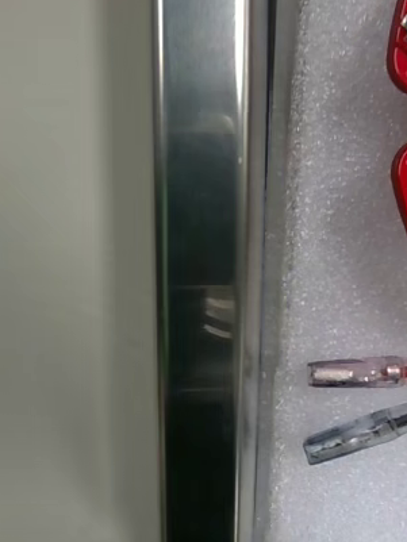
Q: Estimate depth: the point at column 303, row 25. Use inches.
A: 3.4
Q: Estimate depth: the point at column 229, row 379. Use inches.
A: 2.8
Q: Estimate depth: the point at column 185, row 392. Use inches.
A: 2.8
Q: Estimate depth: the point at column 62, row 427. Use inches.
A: 3.8
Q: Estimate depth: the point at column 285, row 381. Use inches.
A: 3.7
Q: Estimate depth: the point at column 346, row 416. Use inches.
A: 3.8
